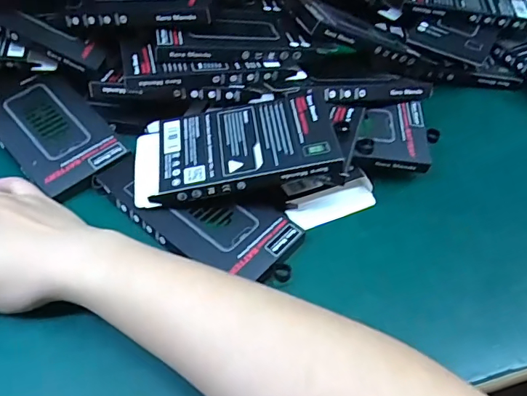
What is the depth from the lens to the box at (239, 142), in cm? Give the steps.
Edge pixels: (134, 171), (334, 127)
Actual size across the line of sight ~ 15.7 cm
Size in the image = sqrt((334 - 134)**2 + (171 - 127)**2) = 205 px
Focal length ~ 460 px
Depth = focal length * actual size / size in the image = 460 * 15.7 / 205 = 35.2 cm
